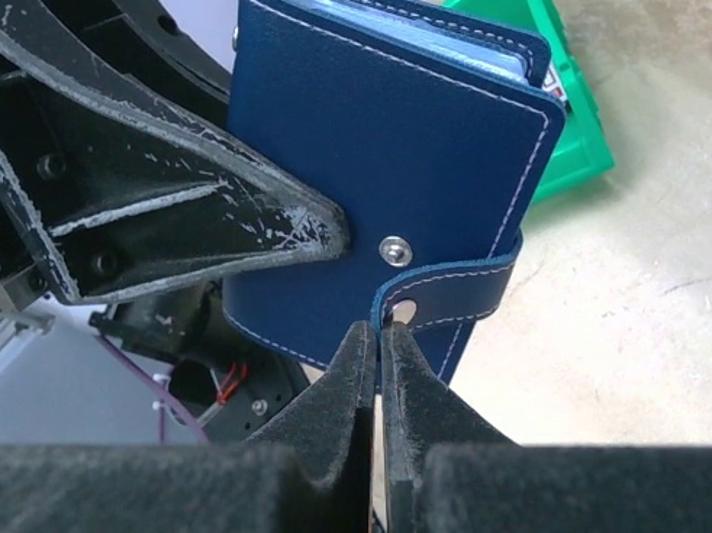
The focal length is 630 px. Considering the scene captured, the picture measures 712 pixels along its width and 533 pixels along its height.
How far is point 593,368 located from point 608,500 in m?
0.413

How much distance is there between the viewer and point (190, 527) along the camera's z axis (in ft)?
0.106

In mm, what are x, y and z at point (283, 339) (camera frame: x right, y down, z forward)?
(-21, 22, 189)

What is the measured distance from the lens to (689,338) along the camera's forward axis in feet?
1.267

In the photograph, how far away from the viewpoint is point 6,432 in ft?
2.662

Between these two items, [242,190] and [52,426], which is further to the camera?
[52,426]

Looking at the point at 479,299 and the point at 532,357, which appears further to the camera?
the point at 532,357

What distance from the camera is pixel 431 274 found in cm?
14.3

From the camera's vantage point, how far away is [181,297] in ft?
1.705

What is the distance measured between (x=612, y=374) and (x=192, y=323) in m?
0.329

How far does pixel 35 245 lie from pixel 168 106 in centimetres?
5.4

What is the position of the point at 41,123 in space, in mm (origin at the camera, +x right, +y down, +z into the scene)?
(-81, -37, 166)

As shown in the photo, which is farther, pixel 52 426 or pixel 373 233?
pixel 52 426

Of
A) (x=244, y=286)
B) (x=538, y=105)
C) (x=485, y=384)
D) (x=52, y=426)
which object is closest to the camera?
(x=538, y=105)

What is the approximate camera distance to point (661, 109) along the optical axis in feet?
1.477

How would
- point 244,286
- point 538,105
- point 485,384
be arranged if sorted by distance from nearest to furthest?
point 538,105, point 244,286, point 485,384

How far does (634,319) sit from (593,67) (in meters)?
0.214

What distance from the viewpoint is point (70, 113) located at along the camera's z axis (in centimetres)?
16.4

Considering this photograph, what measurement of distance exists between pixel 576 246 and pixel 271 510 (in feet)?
1.476

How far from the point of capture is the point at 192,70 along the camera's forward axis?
0.177 metres

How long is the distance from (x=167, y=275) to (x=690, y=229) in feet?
1.190

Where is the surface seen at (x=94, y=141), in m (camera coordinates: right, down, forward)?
(-0.068, -0.033, 0.166)

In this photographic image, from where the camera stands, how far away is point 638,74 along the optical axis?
0.471 meters
